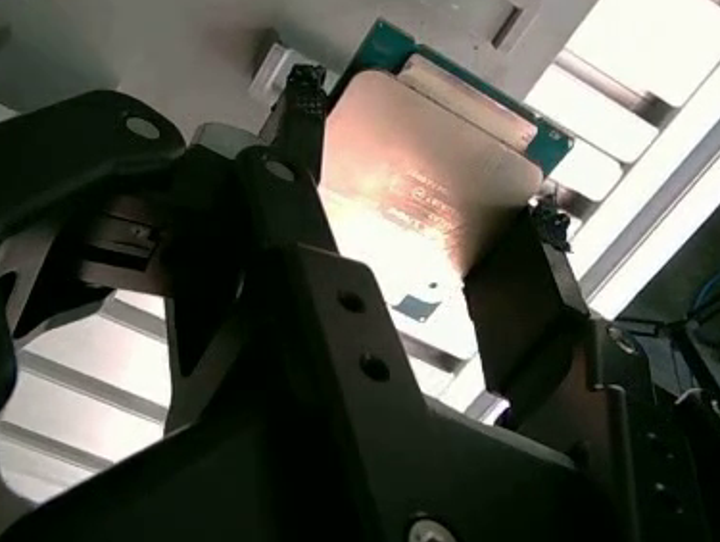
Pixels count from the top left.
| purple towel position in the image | not found |
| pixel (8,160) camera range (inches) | 3 |
